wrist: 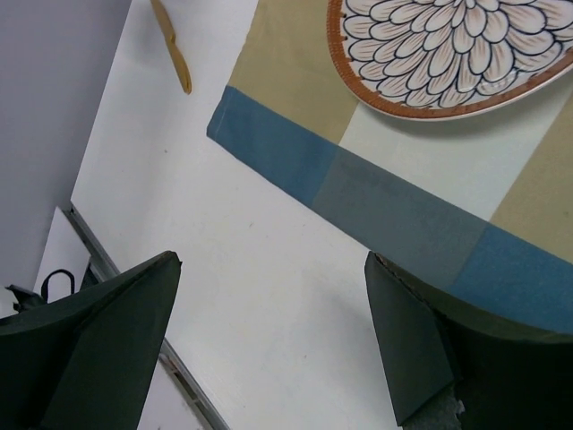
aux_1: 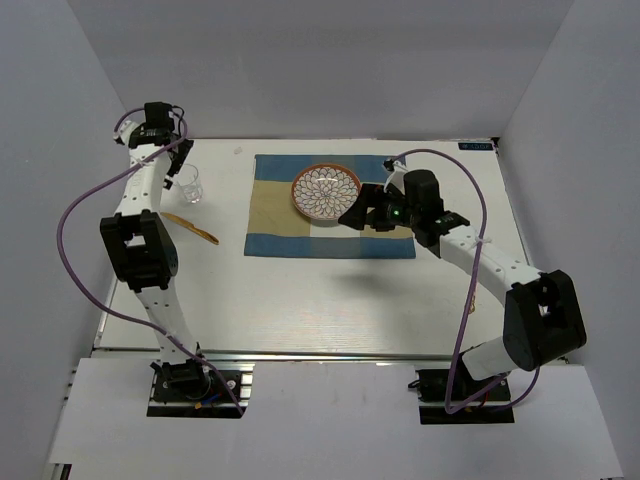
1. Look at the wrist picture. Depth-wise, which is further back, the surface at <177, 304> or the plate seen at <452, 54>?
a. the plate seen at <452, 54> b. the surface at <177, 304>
b
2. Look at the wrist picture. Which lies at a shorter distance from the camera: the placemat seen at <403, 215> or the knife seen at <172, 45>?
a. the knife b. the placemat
b
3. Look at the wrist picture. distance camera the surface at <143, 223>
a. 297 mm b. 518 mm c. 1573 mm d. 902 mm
b
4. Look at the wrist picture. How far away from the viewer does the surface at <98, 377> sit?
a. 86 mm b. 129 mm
a
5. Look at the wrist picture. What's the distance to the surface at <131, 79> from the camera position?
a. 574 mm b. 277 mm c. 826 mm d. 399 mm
a
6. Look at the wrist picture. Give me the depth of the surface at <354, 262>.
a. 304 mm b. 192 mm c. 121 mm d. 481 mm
a
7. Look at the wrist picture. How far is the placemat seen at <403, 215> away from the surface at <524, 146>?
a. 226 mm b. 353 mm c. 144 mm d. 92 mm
d
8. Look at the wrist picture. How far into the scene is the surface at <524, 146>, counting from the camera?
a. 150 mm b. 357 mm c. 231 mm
c
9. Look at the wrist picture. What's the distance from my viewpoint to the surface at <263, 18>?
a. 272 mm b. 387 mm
b
